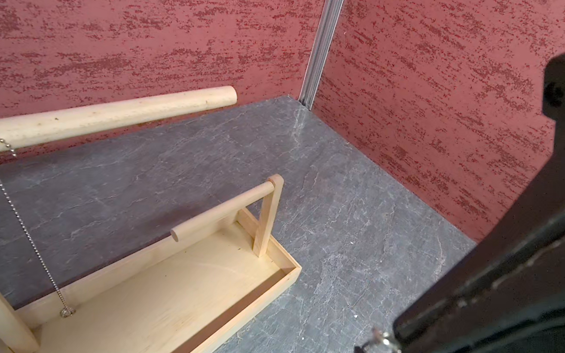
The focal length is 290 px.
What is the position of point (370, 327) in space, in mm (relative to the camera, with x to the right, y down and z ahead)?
(138, 223, 420)

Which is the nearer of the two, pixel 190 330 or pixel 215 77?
pixel 190 330

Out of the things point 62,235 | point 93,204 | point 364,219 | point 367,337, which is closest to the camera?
point 367,337

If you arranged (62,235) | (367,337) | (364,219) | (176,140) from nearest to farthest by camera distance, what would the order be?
(367,337) → (62,235) → (364,219) → (176,140)

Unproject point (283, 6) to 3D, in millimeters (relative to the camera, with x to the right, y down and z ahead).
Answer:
(10, -356, 701)

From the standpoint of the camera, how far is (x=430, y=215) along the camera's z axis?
0.656m

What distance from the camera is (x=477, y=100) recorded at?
600mm

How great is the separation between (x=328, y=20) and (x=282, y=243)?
589mm

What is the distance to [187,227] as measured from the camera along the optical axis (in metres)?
0.306

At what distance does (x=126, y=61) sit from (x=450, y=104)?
2.140 feet

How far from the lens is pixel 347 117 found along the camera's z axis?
86.0cm

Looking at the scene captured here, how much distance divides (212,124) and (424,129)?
0.513m

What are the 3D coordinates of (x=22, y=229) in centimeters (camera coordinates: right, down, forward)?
(-33.6, 6.9, 43.0)

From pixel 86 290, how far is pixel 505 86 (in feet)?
2.537

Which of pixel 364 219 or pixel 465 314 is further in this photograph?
pixel 364 219

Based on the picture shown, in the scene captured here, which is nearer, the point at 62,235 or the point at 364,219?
the point at 62,235

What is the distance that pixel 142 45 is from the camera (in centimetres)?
55.1

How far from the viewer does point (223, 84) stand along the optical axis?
0.716 meters

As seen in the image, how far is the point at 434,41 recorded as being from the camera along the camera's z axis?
0.636m

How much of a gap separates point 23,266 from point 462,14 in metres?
0.824

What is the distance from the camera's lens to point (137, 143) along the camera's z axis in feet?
1.958

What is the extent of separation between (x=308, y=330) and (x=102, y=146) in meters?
0.465

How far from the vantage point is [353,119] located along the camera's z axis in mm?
847
